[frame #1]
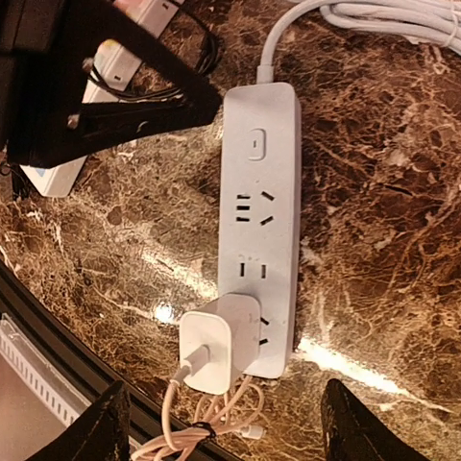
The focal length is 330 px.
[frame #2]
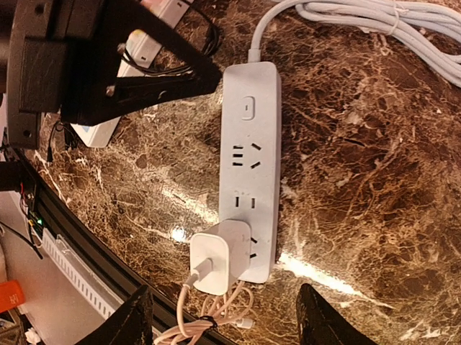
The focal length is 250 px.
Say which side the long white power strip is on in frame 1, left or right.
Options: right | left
left
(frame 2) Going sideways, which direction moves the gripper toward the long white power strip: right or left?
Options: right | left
left
